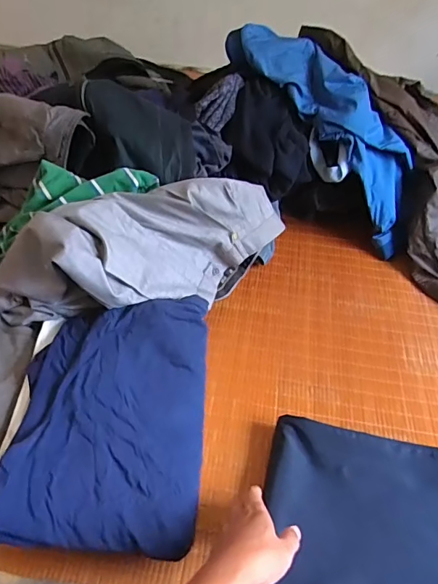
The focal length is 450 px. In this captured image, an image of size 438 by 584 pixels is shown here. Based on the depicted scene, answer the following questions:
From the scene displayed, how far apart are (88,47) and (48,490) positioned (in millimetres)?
1349

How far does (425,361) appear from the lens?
0.820 meters

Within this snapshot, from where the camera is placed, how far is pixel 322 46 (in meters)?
1.022

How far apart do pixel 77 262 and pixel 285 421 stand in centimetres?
38.8

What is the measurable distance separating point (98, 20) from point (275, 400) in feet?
6.003

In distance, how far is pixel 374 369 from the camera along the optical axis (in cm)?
79.7

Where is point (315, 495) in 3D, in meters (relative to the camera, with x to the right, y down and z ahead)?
(0.128, 0.270, 0.601)

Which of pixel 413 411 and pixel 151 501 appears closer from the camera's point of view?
pixel 151 501

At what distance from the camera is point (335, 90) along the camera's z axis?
3.162ft

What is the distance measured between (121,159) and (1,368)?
1.369ft

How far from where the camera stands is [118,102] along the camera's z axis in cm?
86.5

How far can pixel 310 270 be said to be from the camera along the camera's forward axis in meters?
0.983

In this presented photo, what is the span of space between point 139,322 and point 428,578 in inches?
19.95

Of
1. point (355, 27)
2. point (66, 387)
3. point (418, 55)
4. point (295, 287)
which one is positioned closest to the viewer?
point (66, 387)

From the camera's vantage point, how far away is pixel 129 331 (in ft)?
2.339

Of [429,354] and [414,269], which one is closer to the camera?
[429,354]

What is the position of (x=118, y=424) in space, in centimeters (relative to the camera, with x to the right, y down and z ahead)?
(-13.7, 18.2, 62.1)

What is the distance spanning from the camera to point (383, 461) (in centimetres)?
62.2

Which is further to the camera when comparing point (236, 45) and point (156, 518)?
point (236, 45)

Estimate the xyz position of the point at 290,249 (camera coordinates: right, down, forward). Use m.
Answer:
(0.162, -0.097, 1.023)

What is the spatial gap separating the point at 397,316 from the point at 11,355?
707 millimetres

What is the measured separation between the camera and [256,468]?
0.655 metres

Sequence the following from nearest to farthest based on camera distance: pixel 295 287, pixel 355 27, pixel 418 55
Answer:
pixel 295 287 < pixel 355 27 < pixel 418 55
